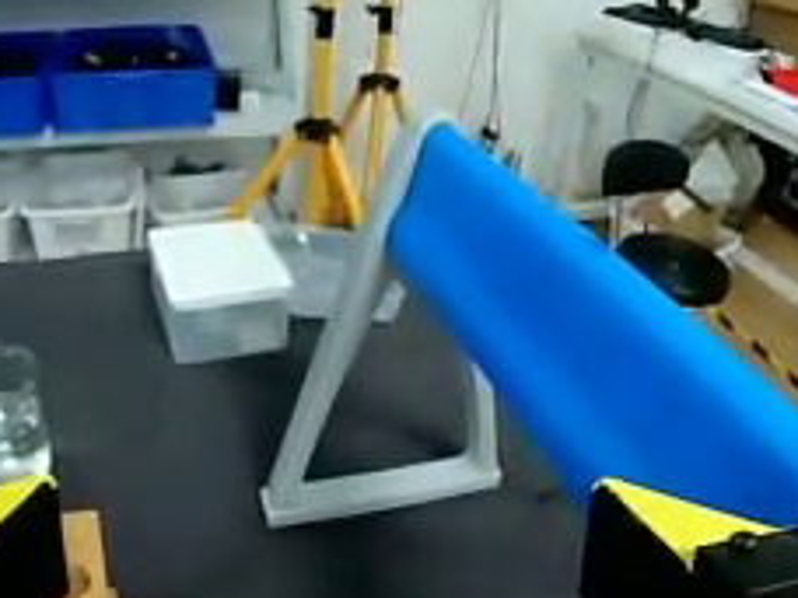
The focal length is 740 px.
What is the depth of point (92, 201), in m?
2.072
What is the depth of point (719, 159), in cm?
248.9
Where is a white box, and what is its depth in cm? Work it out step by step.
Location: (218, 271)
Edge pixels: (155, 299), (291, 280)
Apparent size = √((291 - 155)² + (299 - 280)²) = 137 px
Physical size ≈ 11.2 cm
Distance from the camera = focal length × physical size / apparent size = 740 × 11.2 / 137 = 60.5 cm
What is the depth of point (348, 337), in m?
0.404
